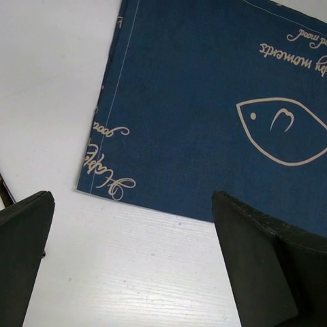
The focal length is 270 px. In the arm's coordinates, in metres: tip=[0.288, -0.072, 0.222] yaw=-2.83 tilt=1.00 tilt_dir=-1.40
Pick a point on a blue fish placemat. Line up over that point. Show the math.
Blue fish placemat: pixel (209, 101)
Where the gripper would land: (104, 194)
Gap right in the picture ≈ 0.153 m
Gap up in the picture ≈ 0.136 m
Picture right, in the arm's axes = (cos(yaw), sin(yaw)) = (cos(-2.83), sin(-2.83)) = (-0.952, -0.307)
Picture up, in the arm's axes = (-sin(yaw), cos(yaw)) = (0.307, -0.952)
Move = gap right * picture right + gap up * picture up = 0.153 * (-0.952, -0.307) + 0.136 * (0.307, -0.952) = (-0.104, -0.176) m
Target = tip + move = (0.288, -0.072) + (-0.104, -0.176) = (0.184, -0.248) m
Length of the move = sqrt((-0.104)^2 + (-0.176)^2) = 0.204 m
Lined up already (within 0.02 m)? 0.204 >= 0.02, so no
